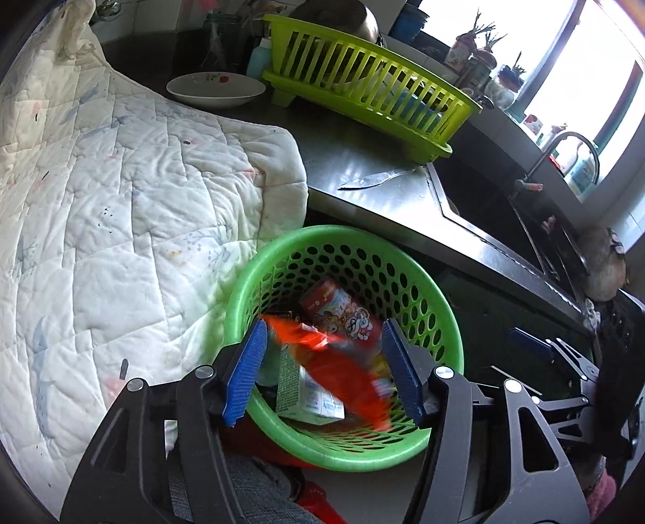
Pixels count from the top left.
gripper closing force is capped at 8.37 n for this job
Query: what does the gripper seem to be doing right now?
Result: moving a packet at the basket
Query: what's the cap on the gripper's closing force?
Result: 8.37 n
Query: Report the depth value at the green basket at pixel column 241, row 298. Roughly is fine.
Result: 21 centimeters.
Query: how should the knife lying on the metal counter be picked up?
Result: by the handle, away from the blade
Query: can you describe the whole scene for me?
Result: it's a kitchen with a metal counter, a sink and a window with small plants along it. a white quilted cloth covers the surface on the left, and a round green basket with a few packaged items sits below the counter. black gripper jaws with blue pads reach in from the bottom, and a lime green dish rack stands at the top.
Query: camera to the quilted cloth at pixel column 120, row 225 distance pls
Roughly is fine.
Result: 15 centimeters.
